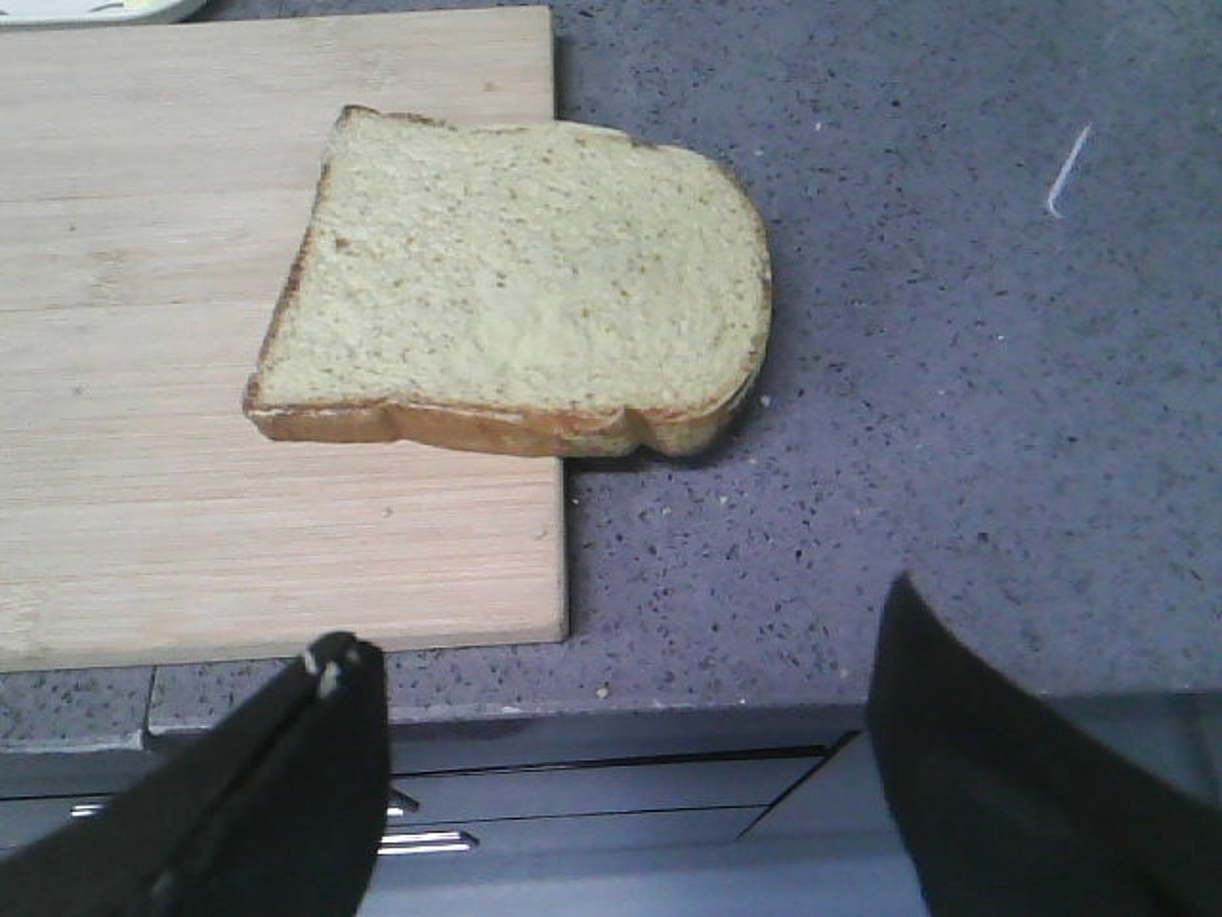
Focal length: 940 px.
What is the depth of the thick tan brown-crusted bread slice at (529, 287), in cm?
27.6
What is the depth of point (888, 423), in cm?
28.8
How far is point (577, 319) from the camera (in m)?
0.269
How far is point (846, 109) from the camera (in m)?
0.350
